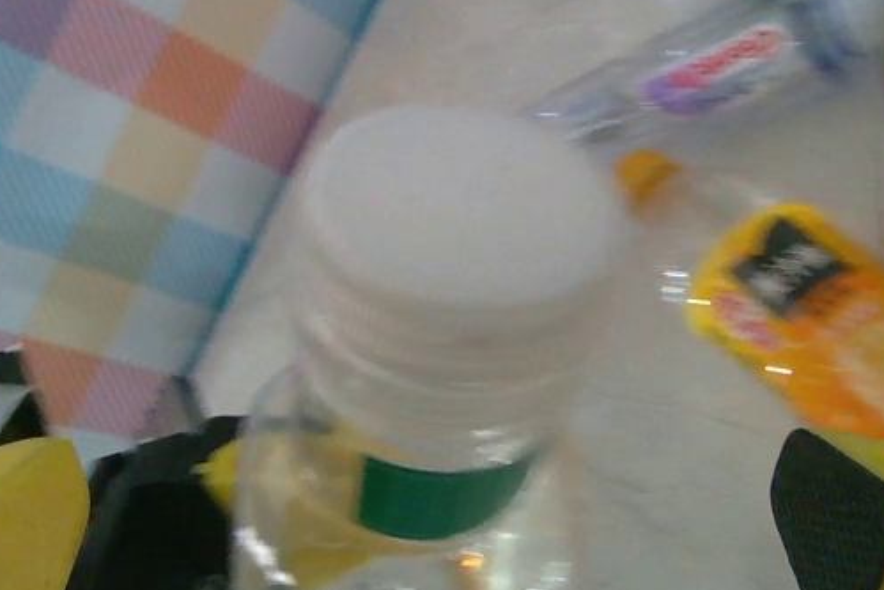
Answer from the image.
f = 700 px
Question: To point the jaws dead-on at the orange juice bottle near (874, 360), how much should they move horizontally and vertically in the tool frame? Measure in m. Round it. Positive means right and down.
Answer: (0.13, 0.05)

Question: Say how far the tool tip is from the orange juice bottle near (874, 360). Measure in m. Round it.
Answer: 0.17

